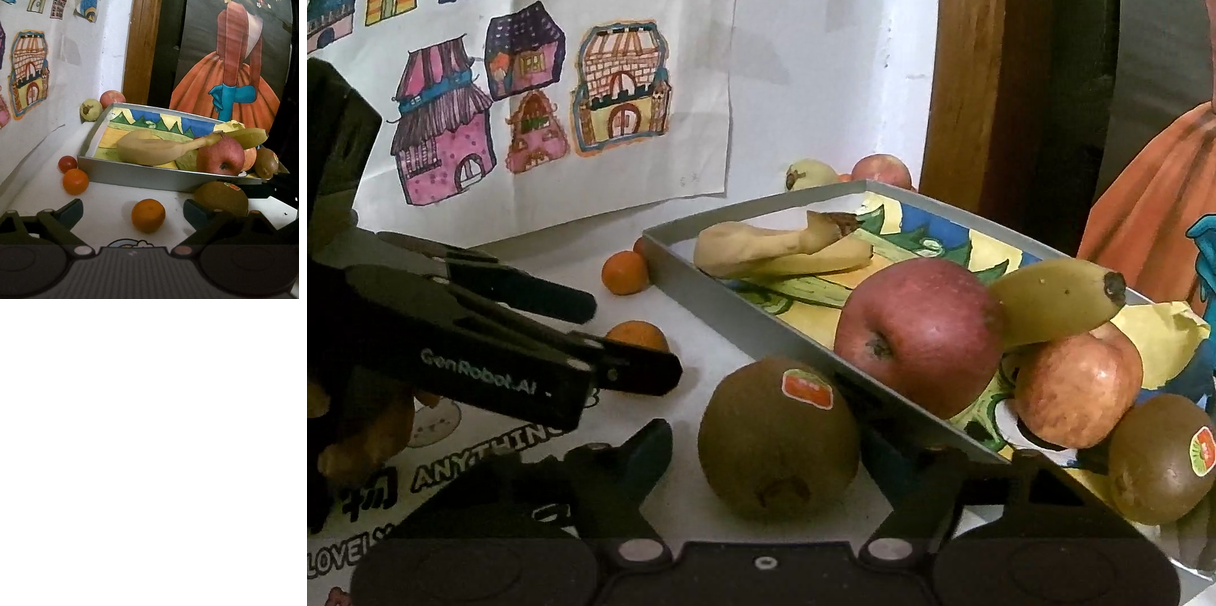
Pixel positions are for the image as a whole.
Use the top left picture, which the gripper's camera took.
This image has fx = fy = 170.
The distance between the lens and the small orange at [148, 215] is 15.1 centimetres.
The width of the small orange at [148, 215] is 3.2 centimetres.
